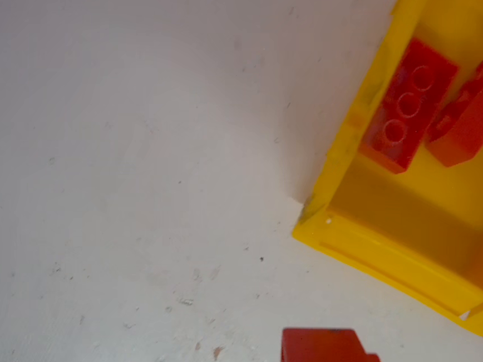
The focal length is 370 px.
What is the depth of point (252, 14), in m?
0.231
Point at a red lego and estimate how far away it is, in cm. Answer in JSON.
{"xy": [424, 74], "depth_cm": 21.2}
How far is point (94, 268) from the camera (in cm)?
23.0
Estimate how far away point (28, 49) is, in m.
0.226
